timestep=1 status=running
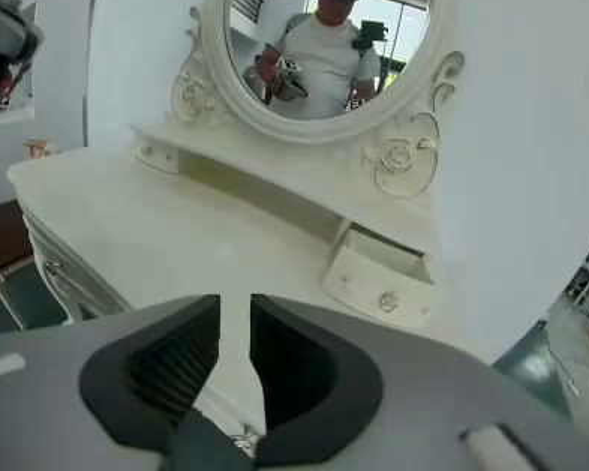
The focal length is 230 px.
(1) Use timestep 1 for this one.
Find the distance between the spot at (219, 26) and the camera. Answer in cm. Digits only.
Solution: 37.7
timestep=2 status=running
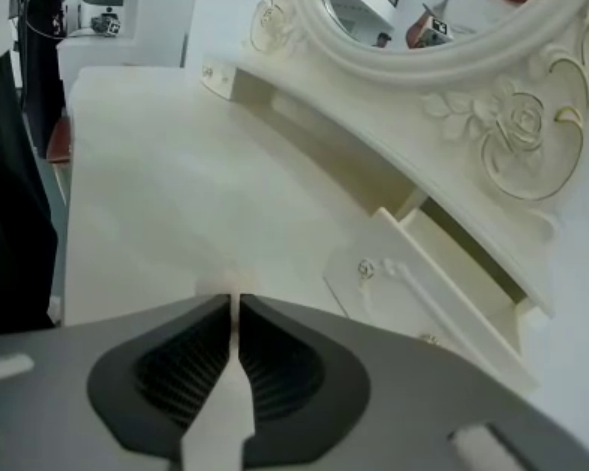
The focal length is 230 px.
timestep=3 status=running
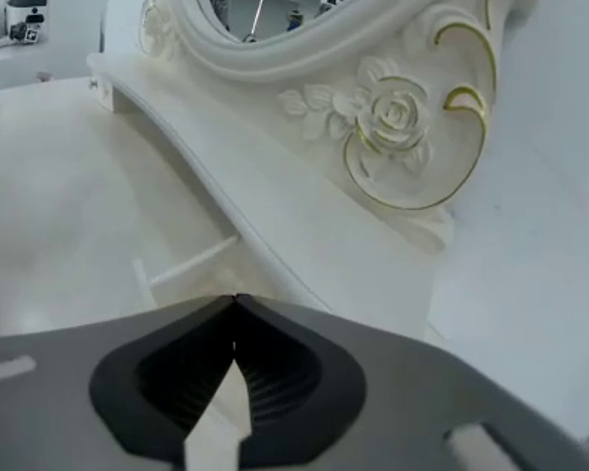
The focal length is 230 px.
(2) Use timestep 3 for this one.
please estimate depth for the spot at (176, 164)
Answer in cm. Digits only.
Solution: 31.4
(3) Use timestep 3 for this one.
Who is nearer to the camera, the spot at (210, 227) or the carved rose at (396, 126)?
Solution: carved rose at (396, 126)
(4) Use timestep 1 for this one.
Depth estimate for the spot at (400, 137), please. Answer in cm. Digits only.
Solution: 41.5
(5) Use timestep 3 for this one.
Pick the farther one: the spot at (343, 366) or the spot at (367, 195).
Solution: spot at (367, 195)
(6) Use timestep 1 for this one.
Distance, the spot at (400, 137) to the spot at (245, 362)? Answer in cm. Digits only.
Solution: 45.2
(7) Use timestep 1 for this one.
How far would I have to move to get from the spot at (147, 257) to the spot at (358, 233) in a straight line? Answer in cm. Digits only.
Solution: 34.6
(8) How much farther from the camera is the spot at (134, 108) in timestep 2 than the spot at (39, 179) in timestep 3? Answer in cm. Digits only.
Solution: 9.2
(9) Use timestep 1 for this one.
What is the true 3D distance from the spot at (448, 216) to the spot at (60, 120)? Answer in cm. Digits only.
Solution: 141.5
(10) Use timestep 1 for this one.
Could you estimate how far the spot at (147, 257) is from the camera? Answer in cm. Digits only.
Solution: 27.7
